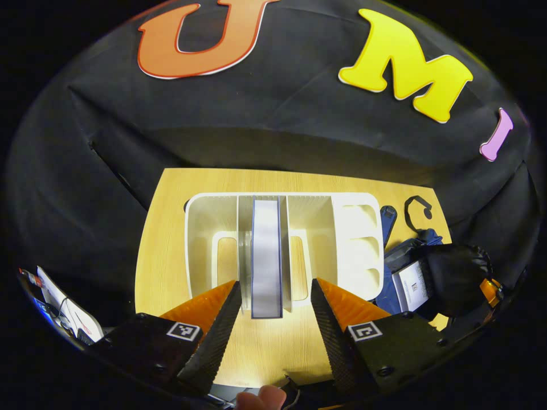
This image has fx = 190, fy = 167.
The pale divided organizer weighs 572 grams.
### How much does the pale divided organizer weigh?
The pale divided organizer weighs 572 grams.

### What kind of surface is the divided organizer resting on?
A light wooden tabletop.

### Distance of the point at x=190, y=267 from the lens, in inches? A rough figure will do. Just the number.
9

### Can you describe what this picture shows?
A wide-angle view looks down past two gripper fingers at a pale divided organizer holding a long narrow grey object, with assorted dark items to the right and large colourful letters on black cloth behind.

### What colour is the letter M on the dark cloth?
The letter M is yellow.

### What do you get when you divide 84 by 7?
Dividing 84 by 7 gives 12.

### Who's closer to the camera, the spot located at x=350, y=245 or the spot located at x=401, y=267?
spot located at x=350, y=245

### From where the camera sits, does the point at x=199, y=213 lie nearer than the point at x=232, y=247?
yes

